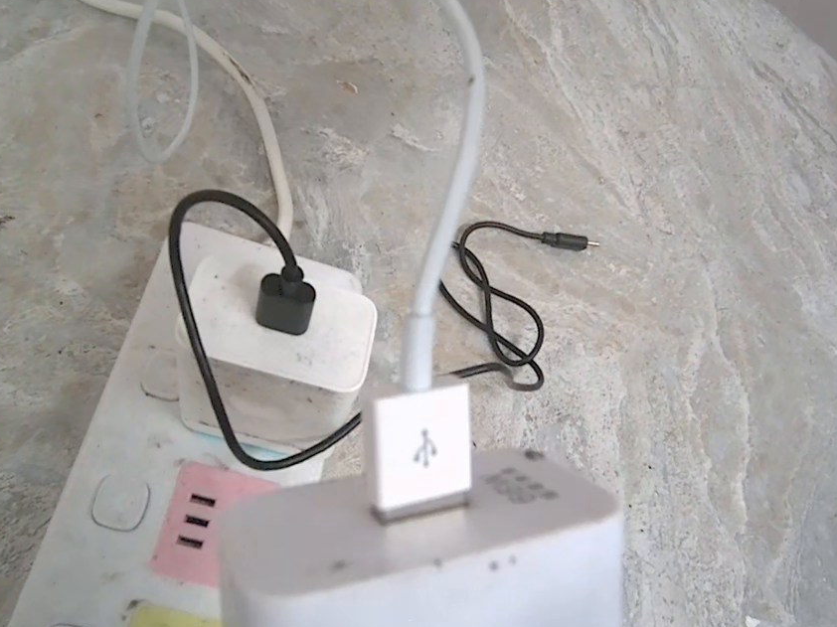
What would you say the width of the white plug at x=412, y=423 is? Answer: Approx. 1.3 centimetres
